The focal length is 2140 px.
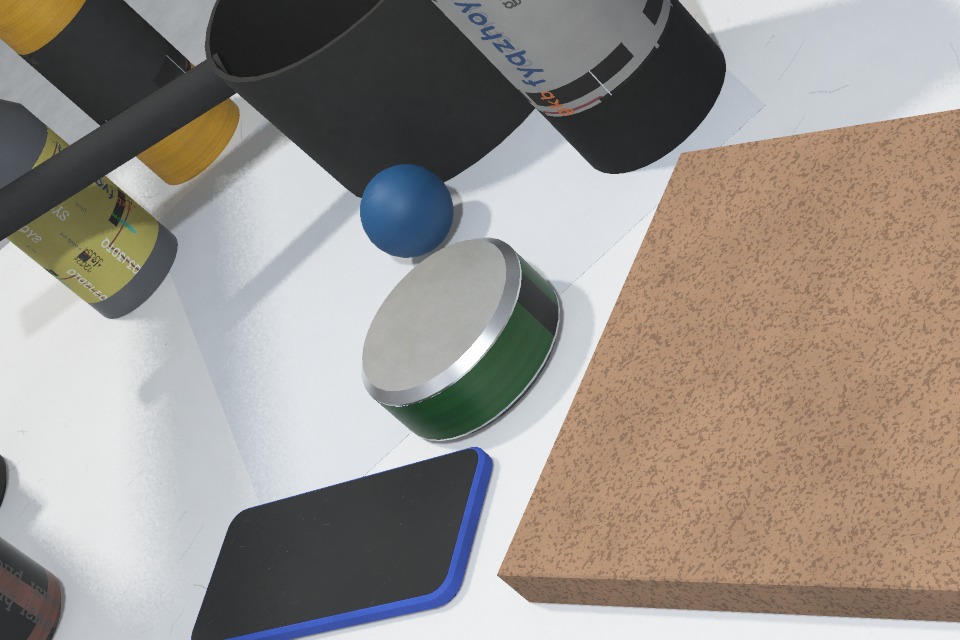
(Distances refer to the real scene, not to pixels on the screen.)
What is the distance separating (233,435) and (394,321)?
0.138 metres

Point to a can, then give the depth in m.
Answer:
(460, 339), 0.864 m

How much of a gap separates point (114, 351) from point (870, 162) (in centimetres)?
49.0

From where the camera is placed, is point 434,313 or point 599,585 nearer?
point 599,585

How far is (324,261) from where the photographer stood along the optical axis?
1047 millimetres

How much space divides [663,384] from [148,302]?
17.07 inches

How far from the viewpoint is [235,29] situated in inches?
42.35

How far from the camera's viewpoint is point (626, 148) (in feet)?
2.987

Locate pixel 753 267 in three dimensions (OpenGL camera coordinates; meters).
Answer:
(0.101, 0.019, -0.793)

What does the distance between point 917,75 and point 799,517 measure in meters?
0.219

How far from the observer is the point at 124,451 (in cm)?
106.3

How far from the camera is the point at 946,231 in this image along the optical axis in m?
0.737

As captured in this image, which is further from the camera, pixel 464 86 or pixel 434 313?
pixel 464 86

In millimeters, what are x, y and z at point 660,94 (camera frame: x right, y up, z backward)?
(75, 94, -896)

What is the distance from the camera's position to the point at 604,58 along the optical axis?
88.0 cm

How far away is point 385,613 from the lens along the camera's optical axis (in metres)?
0.840

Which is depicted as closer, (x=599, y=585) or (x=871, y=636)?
(x=871, y=636)

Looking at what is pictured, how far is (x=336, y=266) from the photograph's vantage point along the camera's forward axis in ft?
3.400
